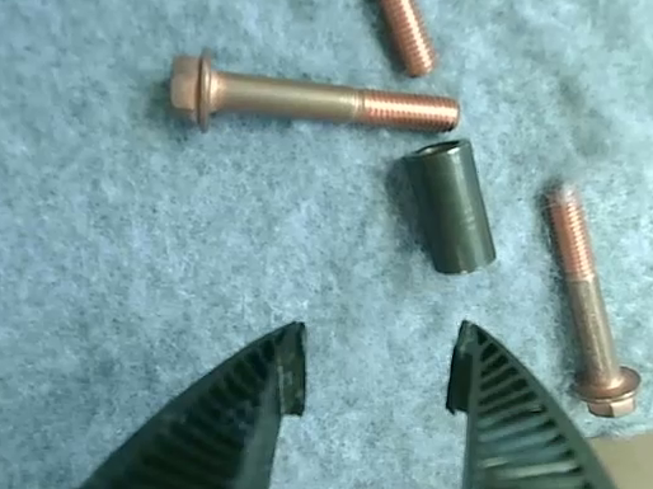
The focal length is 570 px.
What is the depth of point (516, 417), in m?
0.097
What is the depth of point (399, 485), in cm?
18.6
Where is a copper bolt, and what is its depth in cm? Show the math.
Position in the image: (607, 385)
Endpoints: (580, 197), (612, 417)
Span in the image = √((612 − 580)² + (417 − 197)²) = 222 px
True span ≈ 6.8 cm
Distance = focal length × true span / span in the image = 570 × 6.8 / 222 = 17.5 cm
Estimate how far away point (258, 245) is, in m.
0.161
